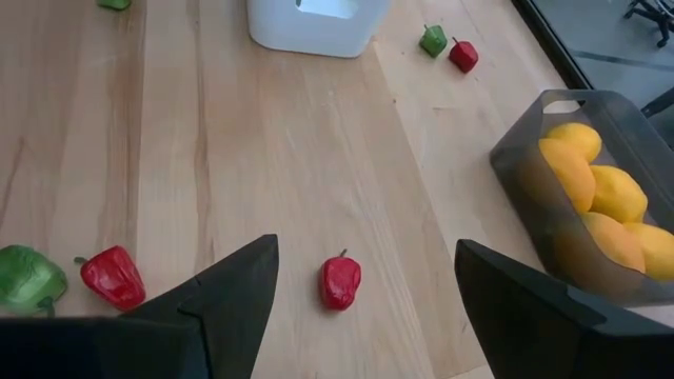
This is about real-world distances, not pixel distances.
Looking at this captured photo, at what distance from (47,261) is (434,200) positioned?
0.927ft

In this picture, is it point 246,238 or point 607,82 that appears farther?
point 607,82

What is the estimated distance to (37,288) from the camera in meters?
0.180

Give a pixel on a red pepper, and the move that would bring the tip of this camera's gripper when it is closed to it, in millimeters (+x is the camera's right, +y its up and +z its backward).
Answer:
[341, 283], offset (-8, -43, -120)

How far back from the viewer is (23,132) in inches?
9.23

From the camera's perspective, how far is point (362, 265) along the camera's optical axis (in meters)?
0.264

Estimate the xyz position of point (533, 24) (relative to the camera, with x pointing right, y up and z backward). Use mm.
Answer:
(312, 267, -538)

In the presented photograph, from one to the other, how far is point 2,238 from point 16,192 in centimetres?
3.1

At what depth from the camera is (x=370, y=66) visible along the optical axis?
1.246ft

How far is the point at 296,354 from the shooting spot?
0.220m

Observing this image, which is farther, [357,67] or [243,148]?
[357,67]

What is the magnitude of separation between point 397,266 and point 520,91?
32.7cm

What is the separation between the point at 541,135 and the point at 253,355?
1.235 feet

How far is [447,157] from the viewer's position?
0.347 metres

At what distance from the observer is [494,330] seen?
84 mm

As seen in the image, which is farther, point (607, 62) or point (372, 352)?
point (607, 62)

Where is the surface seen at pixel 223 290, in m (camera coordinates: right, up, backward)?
(-0.023, -0.020, -0.068)

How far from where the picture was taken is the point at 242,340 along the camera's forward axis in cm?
7.6
